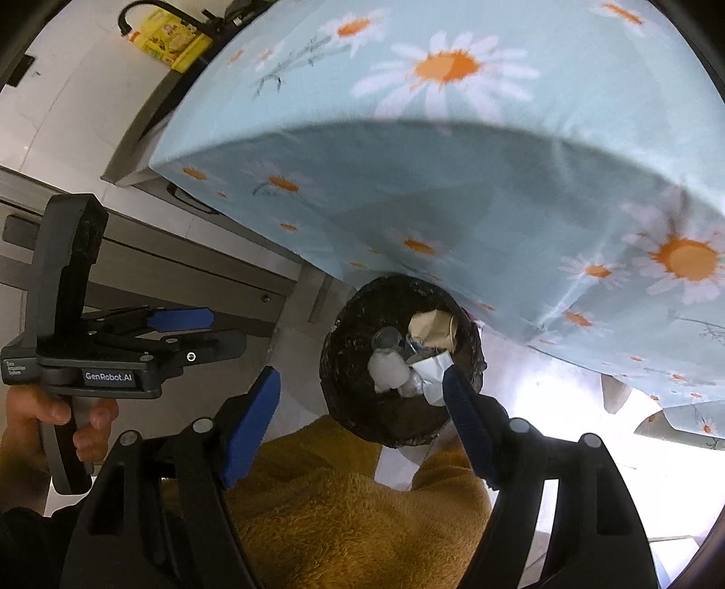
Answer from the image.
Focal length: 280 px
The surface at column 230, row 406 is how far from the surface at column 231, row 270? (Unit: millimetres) Approx. 918mm
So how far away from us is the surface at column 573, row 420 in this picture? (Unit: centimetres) Approx. 62.5cm
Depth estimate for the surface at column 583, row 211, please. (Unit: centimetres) Approx. 6.2cm
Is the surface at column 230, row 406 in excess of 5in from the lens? No
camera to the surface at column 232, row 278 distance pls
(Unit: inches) Approx. 35.8in
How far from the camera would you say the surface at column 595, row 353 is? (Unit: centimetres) Approx. 23.0cm
